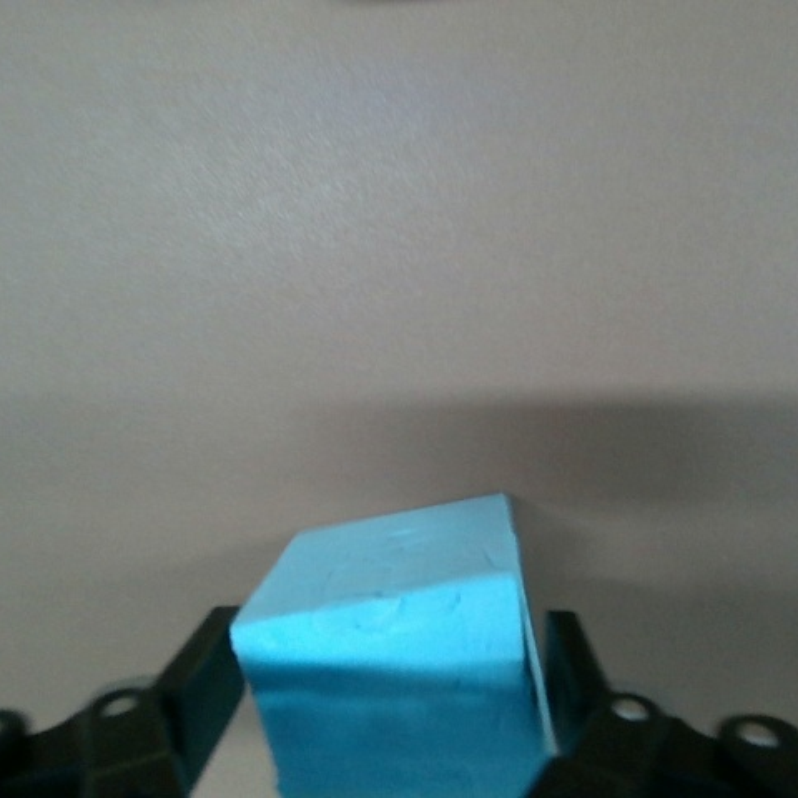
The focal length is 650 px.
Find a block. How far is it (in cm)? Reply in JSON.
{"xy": [383, 639], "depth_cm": 13.2}
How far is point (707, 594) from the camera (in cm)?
18.8
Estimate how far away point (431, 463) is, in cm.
18.8
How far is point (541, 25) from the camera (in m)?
0.17
